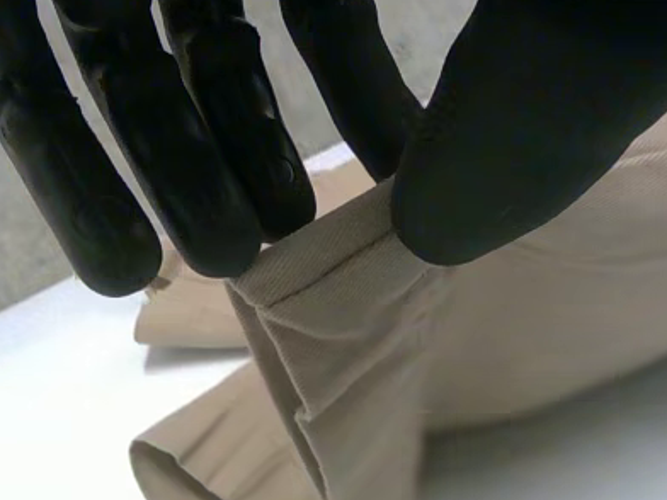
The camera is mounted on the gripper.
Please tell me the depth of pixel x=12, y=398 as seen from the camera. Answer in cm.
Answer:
Around 51.7 centimetres.
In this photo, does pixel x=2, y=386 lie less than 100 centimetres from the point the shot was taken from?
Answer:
Yes.
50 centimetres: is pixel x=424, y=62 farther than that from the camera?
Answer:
Yes.
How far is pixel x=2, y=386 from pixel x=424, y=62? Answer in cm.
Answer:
Close to 60.7 centimetres.
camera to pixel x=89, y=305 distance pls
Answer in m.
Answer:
Estimated at 0.640 metres.
